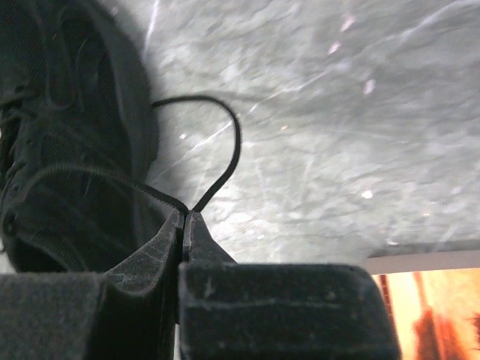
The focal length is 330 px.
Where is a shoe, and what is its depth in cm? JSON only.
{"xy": [76, 220], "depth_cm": 19.7}
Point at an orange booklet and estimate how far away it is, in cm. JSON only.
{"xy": [450, 305], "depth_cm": 18.8}
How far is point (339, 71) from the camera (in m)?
0.199
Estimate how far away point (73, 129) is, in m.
0.207
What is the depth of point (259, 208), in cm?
24.0
